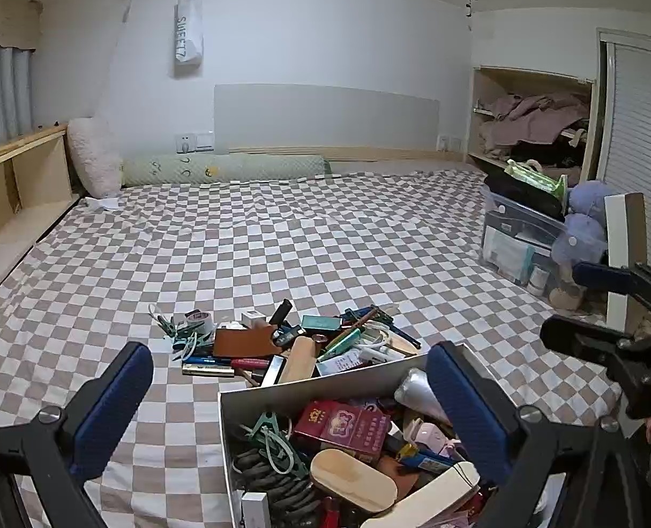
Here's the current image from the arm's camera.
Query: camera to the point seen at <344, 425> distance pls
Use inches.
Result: 12.0 in
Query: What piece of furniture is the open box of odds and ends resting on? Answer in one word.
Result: Bed
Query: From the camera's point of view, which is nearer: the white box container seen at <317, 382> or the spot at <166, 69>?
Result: The white box container seen at <317, 382>
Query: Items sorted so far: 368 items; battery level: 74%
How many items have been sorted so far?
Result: 368 items
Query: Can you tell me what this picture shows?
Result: A checkered bed holds an open box and a pile of small assorted items, with robot grippers reaching in from the sides and shelves and a storage bin around the bed.
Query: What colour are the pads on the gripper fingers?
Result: Dark blue
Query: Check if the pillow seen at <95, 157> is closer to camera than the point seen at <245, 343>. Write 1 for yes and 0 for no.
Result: 0
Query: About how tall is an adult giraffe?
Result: An adult giraffe is usually about 4.3 to 5.5 metres tall.
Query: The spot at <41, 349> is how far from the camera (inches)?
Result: 15.5 in
